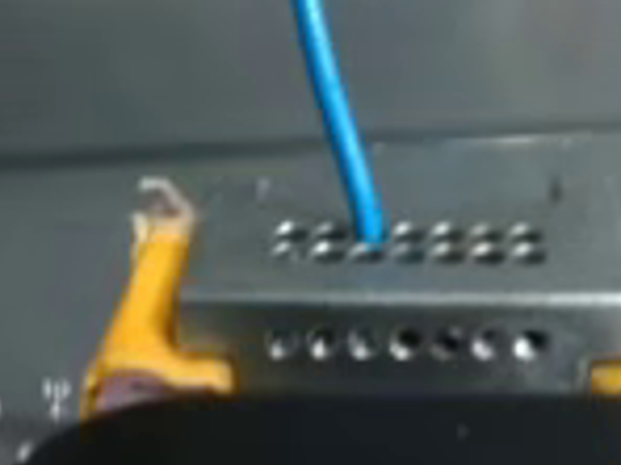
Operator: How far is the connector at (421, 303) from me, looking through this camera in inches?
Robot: Looks like 4.5 in.
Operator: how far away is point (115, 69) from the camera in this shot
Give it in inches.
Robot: Estimated at 10.5 in.
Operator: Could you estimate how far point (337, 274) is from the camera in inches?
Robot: About 4.6 in.
